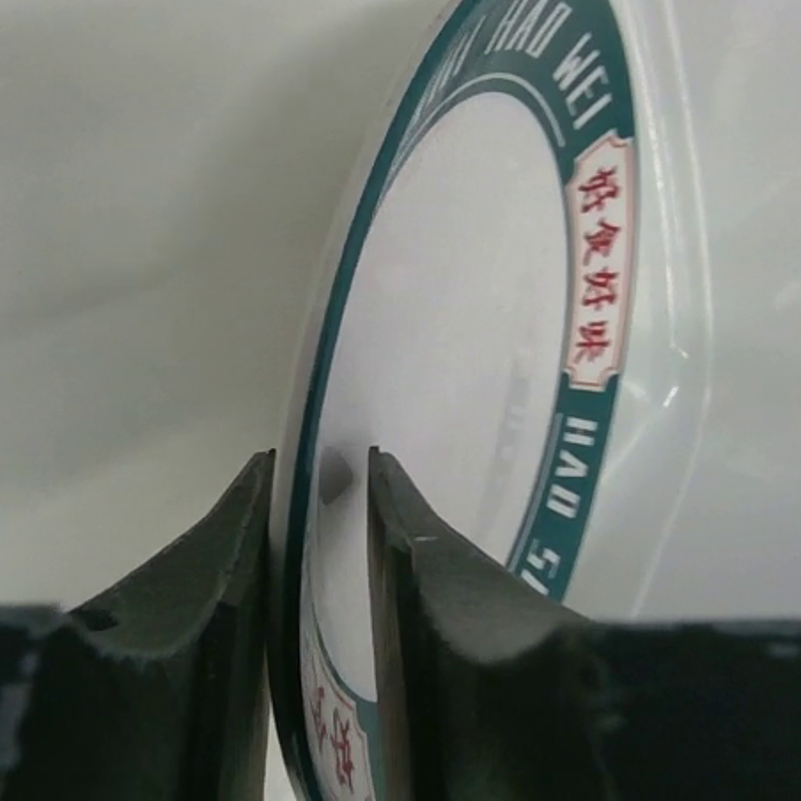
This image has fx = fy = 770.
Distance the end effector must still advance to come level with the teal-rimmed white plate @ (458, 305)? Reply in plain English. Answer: The remaining forward travel before the fingers are even with the teal-rimmed white plate @ (458, 305) is 49 mm.
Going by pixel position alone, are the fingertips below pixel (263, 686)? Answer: No.
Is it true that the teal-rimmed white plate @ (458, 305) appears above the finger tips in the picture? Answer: Yes.
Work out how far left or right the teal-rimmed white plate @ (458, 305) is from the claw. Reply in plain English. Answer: The off-center distance of the teal-rimmed white plate @ (458, 305) from the gripper centerline is 31 mm right.
